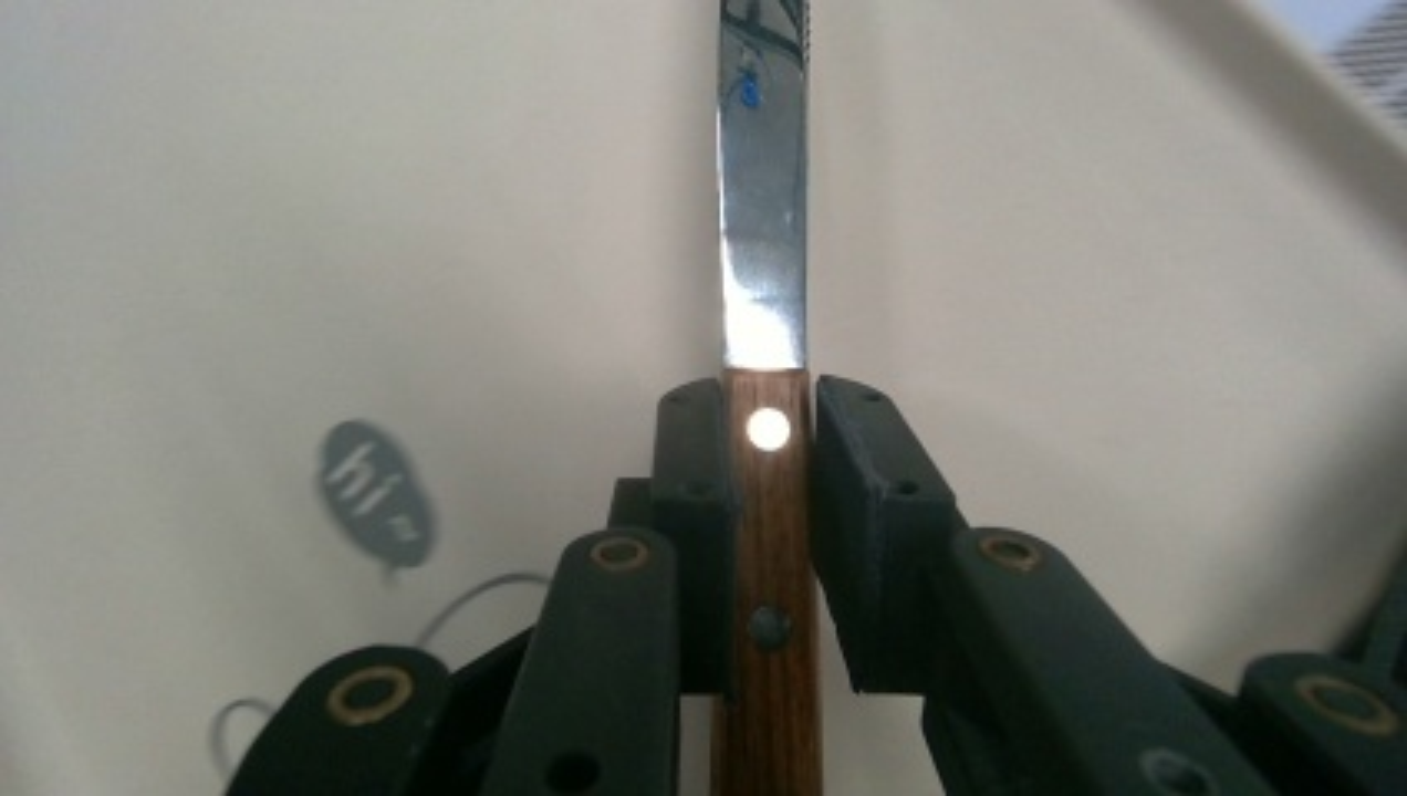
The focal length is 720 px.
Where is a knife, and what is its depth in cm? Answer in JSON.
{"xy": [768, 711], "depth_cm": 8.5}
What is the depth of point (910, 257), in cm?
13.9
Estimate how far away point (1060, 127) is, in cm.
14.0
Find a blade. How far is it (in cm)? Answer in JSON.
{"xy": [774, 140], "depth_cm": 9.7}
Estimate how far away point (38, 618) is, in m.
0.143
